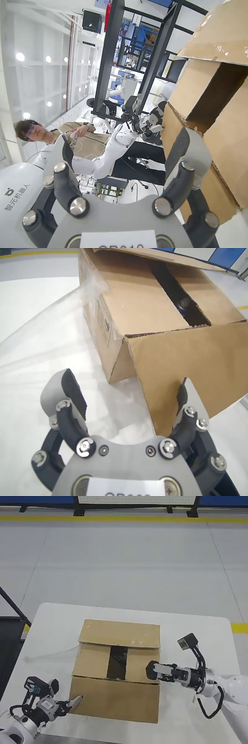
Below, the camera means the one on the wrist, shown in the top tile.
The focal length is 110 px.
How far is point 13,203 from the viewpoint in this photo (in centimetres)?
25.8

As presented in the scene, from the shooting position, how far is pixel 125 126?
0.519 m

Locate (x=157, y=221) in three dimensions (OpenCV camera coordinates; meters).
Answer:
(0.016, 0.046, 0.051)

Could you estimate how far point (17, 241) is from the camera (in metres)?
0.220

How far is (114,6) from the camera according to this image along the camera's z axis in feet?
1.880

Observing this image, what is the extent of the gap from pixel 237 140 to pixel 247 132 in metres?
0.014

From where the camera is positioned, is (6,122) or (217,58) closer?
(217,58)

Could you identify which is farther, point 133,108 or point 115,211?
point 133,108

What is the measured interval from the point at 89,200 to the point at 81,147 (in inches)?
34.42

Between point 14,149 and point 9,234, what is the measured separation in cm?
449.9

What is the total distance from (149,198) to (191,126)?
0.747 ft

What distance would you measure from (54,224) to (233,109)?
0.218 meters

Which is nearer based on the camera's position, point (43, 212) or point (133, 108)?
point (43, 212)

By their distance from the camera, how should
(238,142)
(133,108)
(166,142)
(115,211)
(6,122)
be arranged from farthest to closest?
1. (6,122)
2. (133,108)
3. (166,142)
4. (238,142)
5. (115,211)

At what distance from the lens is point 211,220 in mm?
61

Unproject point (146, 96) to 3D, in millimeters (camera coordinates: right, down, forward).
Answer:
(148, -177, 786)

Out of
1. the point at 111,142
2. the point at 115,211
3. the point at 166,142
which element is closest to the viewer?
the point at 115,211

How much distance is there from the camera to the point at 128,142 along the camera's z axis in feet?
1.801

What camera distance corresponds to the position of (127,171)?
87.3 cm

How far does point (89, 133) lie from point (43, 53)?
180.07 inches

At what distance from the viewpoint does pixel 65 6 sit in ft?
8.501

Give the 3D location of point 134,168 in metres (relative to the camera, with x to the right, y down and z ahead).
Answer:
(0.080, 0.364, 0.893)

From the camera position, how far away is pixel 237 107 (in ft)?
0.447
